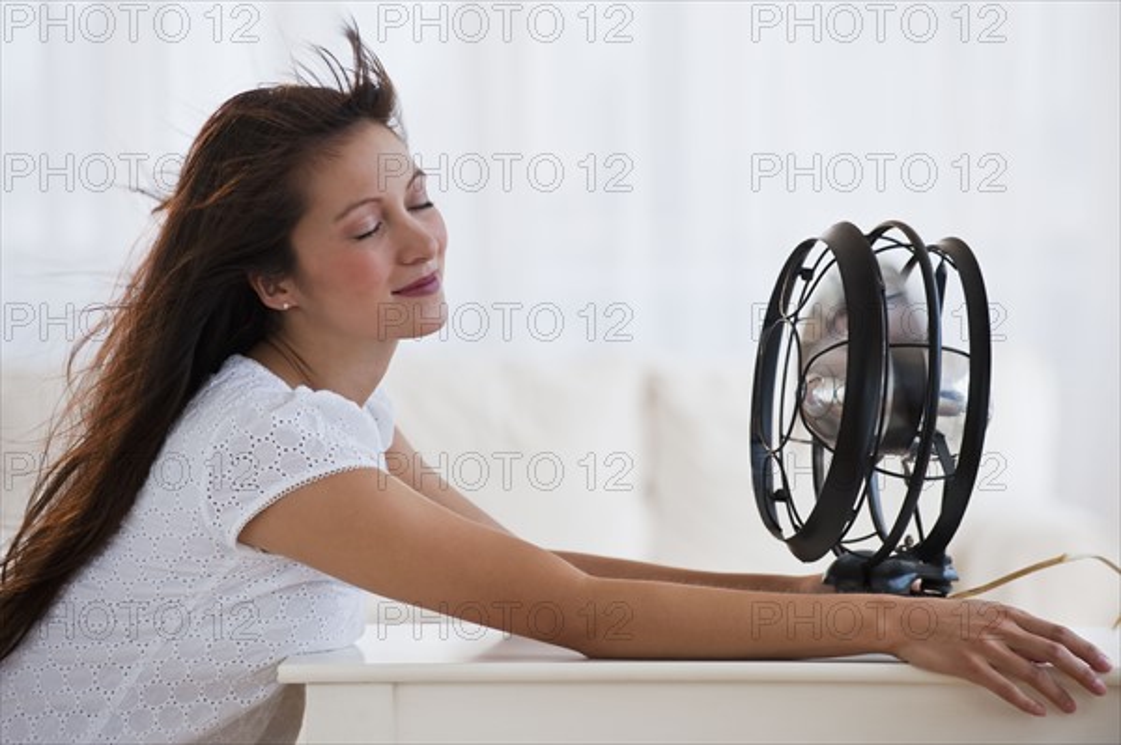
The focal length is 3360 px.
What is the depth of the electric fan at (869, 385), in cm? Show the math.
Edges: (885, 222), (864, 592)
Real size ≈ 32.9 cm
Size in pixels = √((885 - 864)² + (592 - 222)²) = 371 px
Distance = focal length · real size / size in pixels = 3360 · 32.9 / 371 = 298.0 cm
